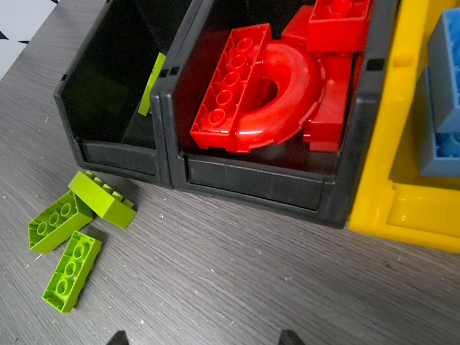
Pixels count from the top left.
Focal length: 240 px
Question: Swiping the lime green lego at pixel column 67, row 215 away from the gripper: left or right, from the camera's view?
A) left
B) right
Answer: A

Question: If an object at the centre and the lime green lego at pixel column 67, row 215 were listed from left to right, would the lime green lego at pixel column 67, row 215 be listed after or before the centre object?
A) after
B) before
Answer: B

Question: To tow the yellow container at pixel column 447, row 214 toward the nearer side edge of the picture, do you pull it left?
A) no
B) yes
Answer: A

